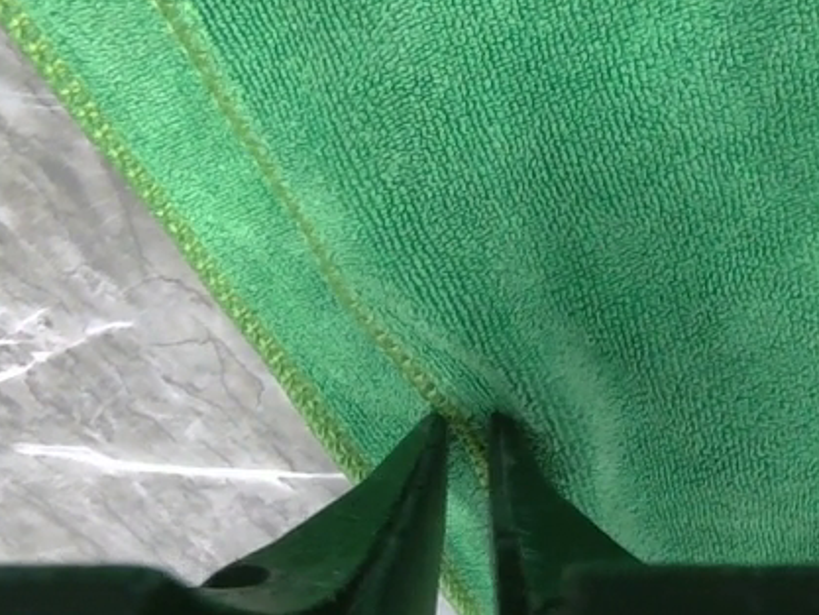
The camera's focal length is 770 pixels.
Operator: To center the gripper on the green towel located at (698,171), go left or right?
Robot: The green towel? right.
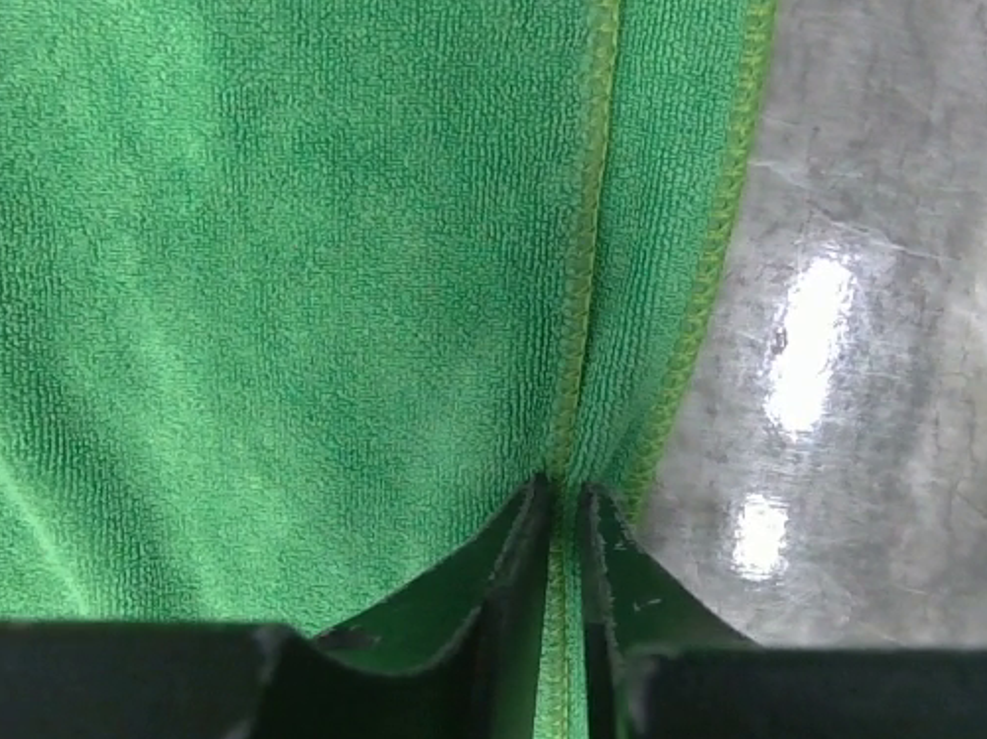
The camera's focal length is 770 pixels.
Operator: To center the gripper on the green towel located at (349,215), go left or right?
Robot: The green towel? left.
